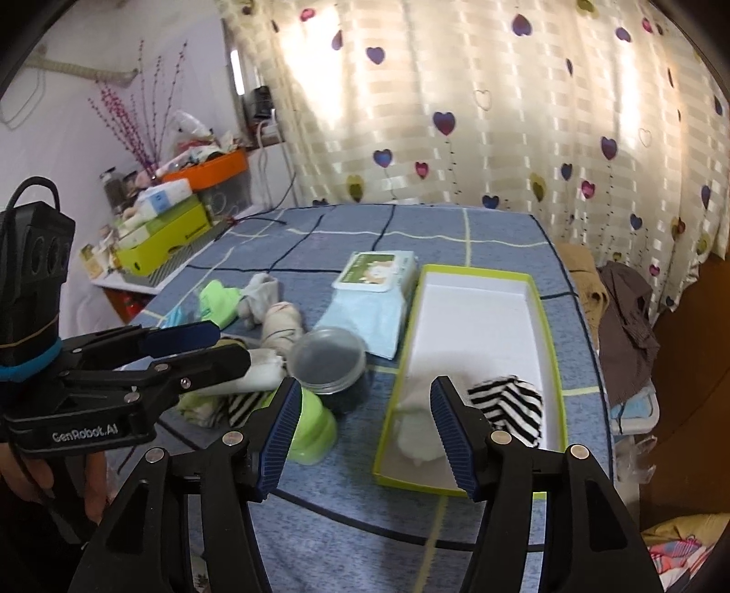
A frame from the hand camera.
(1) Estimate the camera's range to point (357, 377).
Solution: 9.1 inches.
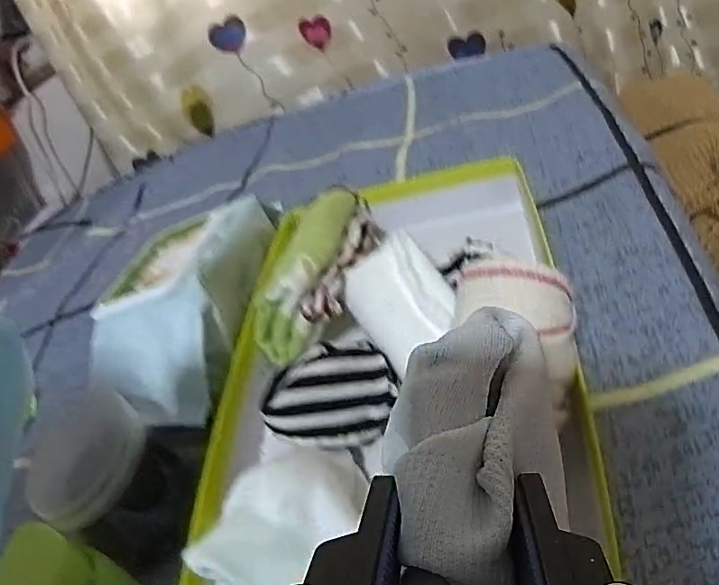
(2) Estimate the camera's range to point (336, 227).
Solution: 12.1 inches.
